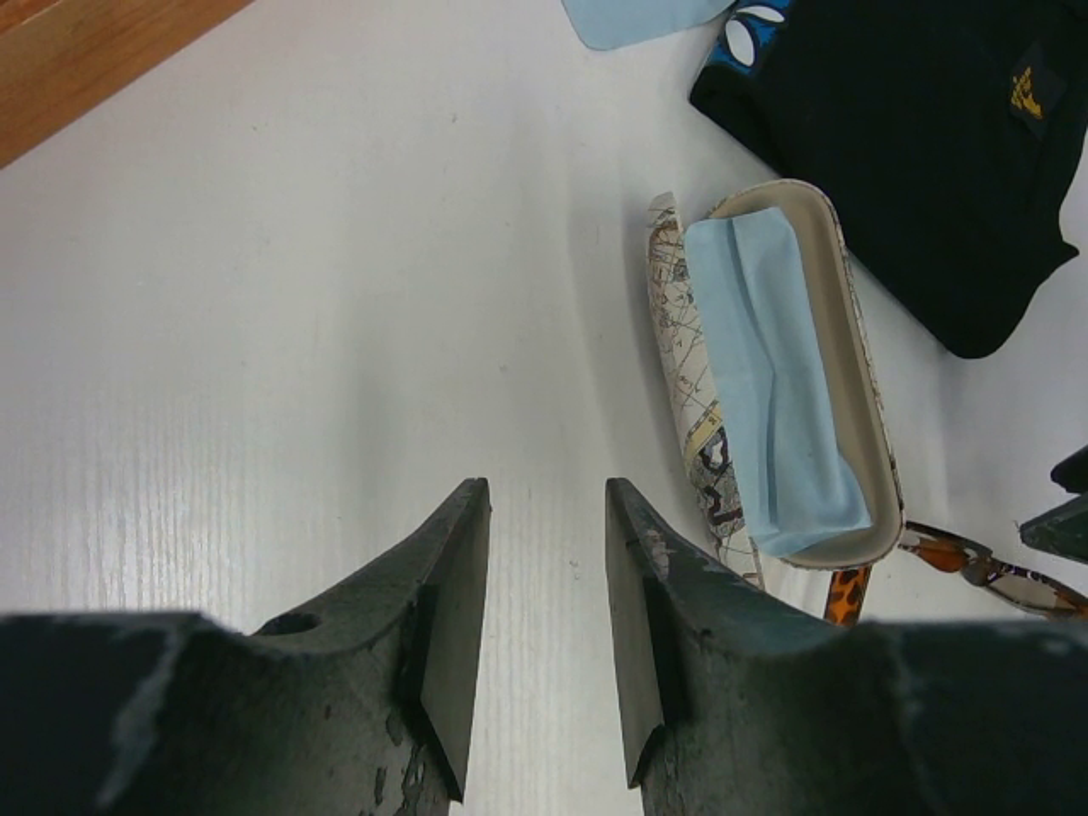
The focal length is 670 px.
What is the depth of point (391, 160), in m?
0.25
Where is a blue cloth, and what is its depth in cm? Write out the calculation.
Location: (799, 488)
Edges: (728, 219), (814, 543)
Span in the image = √((814 − 728)² + (543 − 219)²) = 335 px
True span ≈ 13.6 cm
Distance from the camera = focal length × true span / span in the image = 670 × 13.6 / 335 = 27.2 cm
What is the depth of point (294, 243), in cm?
23.4
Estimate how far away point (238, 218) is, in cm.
22.8
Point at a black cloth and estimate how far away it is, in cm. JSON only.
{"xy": [935, 114], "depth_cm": 32.4}
